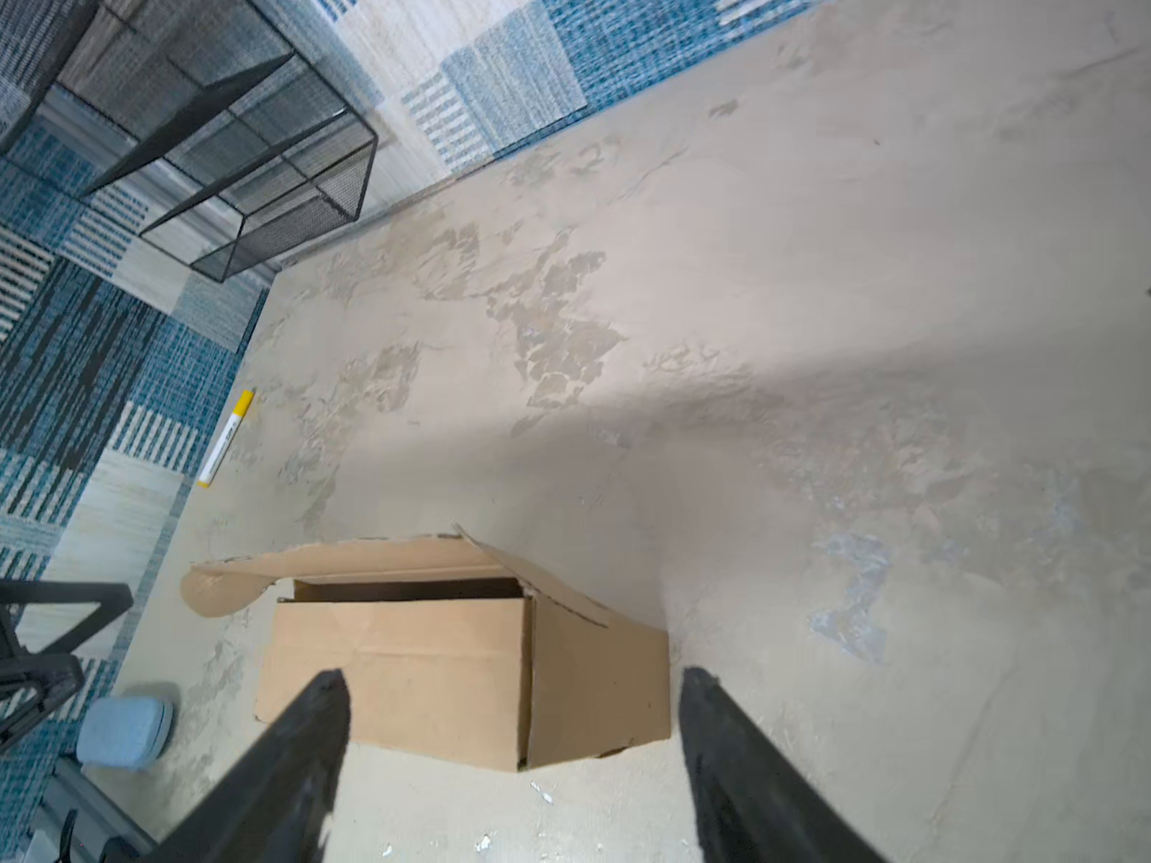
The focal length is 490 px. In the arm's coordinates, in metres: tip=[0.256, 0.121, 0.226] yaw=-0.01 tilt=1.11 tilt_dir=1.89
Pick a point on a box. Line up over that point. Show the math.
Box: pixel (495, 672)
Going straight down, the gripper lands at: (738, 732)
Gap right in the picture ≈ -0.047 m
Gap up in the picture ≈ 0.014 m
Picture right, in the arm's axes = (cos(yaw), sin(yaw)) = (cos(-0.01), sin(-0.01)) = (1.000, -0.010)
Picture up, in the arm's axes = (-sin(yaw), cos(yaw)) = (0.010, 1.000)
Move = gap right * picture right + gap up * picture up = -0.047 * (1.000, -0.010) + 0.014 * (0.010, 1.000) = (-0.047, 0.014) m
New position = tip + move = (0.256, 0.121) + (-0.047, 0.014) = (0.209, 0.135) m
Distance to move = sqrt((-0.047)^2 + 0.014^2) = 0.049 m
Lined up before the move (within 0.02 m)? 0.049 >= 0.02, so no
